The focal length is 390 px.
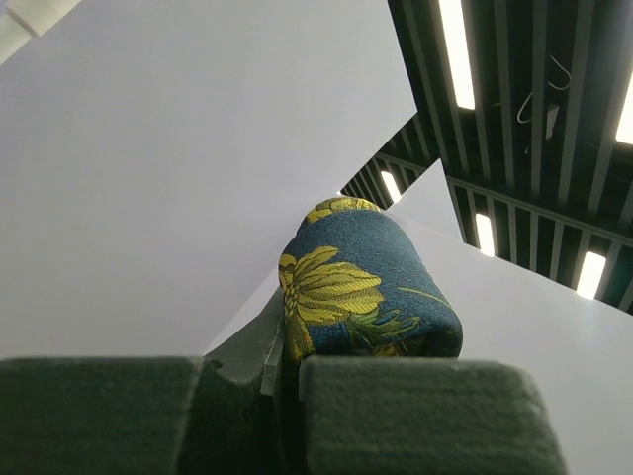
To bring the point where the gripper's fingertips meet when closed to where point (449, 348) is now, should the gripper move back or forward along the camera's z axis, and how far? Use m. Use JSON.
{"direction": "back", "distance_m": 0.052}

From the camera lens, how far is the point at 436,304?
86 millimetres

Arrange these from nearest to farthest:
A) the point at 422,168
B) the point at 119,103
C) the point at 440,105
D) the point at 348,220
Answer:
the point at 348,220
the point at 119,103
the point at 440,105
the point at 422,168

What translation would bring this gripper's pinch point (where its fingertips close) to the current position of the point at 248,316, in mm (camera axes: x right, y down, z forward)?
(-142, 135, 660)

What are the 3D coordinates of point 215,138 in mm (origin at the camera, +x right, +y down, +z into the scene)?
(-167, -166, 616)

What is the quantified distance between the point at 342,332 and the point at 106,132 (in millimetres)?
544

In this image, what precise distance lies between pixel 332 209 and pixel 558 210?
8.291 ft

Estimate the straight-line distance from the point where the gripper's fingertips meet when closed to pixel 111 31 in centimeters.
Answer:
48.4

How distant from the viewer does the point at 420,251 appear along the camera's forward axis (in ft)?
2.236

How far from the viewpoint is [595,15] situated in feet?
4.452

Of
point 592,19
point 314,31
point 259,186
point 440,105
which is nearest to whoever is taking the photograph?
point 314,31

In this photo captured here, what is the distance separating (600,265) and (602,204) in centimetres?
58.1

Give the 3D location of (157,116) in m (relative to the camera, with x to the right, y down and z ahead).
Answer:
(-0.228, -0.178, 0.543)

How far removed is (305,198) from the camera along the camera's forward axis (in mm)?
808

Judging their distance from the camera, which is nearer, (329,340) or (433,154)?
(329,340)

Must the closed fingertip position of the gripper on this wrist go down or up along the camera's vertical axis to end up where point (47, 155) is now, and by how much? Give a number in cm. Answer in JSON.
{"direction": "up", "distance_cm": 12.7}

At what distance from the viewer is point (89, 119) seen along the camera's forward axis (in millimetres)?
491

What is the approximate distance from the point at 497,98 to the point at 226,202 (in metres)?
1.876

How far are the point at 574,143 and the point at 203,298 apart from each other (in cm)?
184.5

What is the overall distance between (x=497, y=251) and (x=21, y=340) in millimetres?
3231

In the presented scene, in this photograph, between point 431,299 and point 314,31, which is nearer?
point 431,299

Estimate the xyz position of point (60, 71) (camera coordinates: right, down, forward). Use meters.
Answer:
(-0.304, -0.200, 0.450)

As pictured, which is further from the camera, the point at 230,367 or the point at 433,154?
the point at 433,154

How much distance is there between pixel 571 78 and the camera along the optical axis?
5.127ft

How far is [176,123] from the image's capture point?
565mm

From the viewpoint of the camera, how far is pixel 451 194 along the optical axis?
2958 millimetres

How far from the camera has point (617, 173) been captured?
1.825 meters
